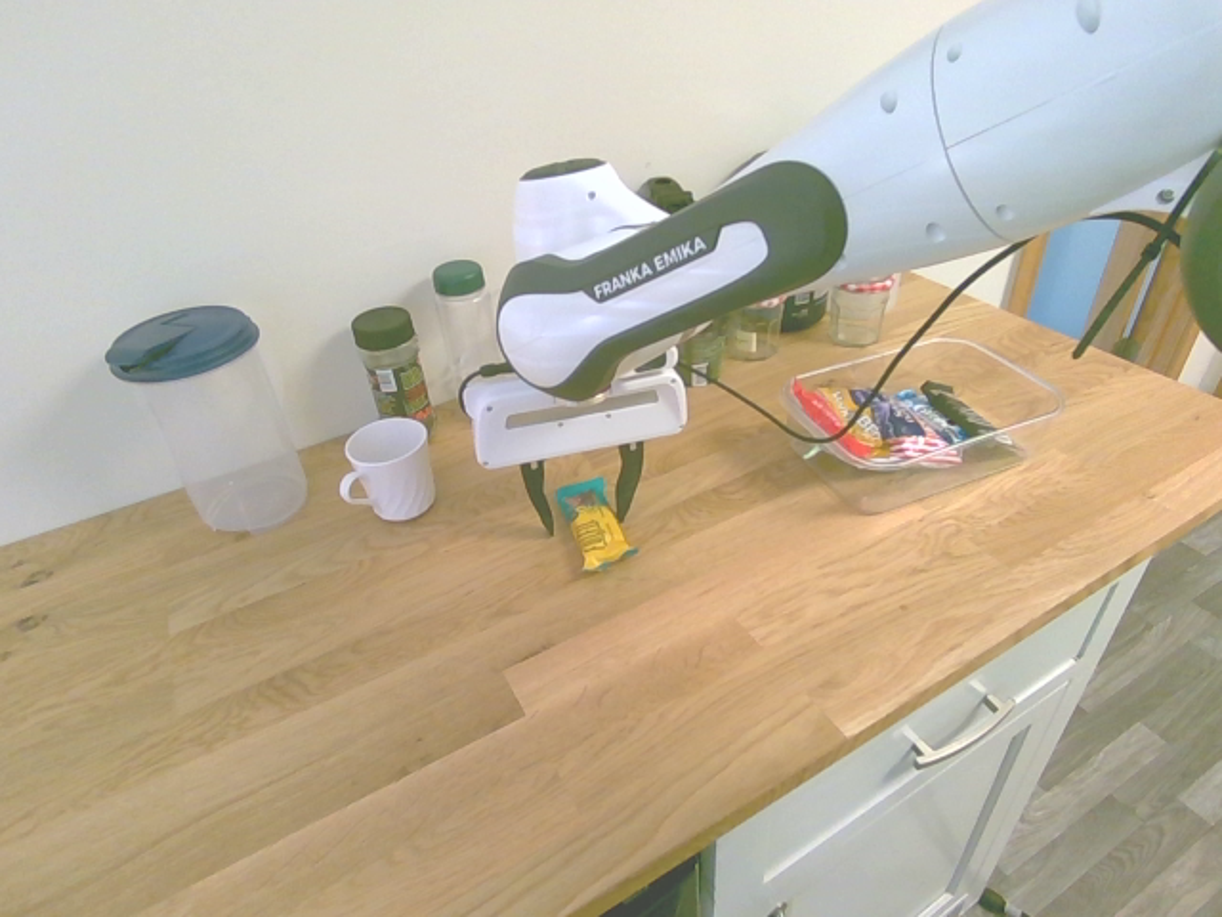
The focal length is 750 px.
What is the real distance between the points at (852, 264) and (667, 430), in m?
0.35
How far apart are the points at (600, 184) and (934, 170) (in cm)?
26.7
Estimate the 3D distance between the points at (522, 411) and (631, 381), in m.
0.10
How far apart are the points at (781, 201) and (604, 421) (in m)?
0.35
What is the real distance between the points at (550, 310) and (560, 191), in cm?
12.9
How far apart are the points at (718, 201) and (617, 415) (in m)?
0.32
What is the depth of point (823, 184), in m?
0.36
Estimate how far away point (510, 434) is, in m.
0.67
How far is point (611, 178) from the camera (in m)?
0.56
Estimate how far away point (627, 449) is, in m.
0.72
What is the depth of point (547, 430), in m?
0.67
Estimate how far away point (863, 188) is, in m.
0.36
